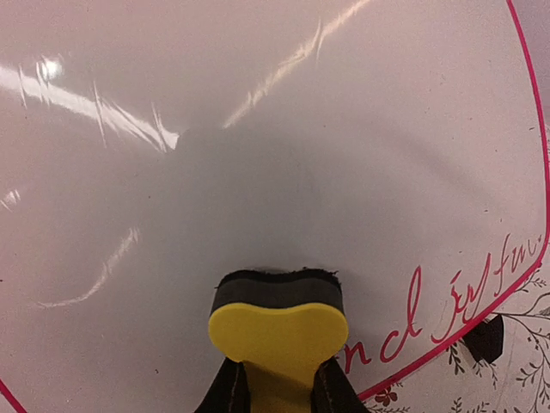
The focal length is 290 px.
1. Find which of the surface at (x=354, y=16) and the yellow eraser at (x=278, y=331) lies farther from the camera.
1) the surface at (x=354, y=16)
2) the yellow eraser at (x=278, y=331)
1
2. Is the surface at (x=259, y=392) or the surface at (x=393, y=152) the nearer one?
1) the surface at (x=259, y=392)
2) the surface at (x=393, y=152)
1
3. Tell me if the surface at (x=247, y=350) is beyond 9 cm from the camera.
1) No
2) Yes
1
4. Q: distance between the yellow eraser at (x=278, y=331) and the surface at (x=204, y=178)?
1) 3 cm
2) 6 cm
2
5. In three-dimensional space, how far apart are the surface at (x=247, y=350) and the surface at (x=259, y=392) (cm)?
2 cm
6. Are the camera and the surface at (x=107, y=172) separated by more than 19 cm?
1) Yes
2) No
2
